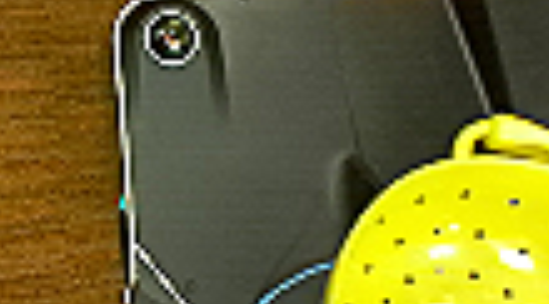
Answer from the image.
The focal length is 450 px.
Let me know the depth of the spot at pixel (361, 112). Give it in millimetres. 514 millimetres
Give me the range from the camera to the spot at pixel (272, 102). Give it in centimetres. 45.6 centimetres
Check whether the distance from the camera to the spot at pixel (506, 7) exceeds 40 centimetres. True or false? True
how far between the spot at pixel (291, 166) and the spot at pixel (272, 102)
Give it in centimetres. 6.9 centimetres
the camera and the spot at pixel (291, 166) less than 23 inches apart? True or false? True
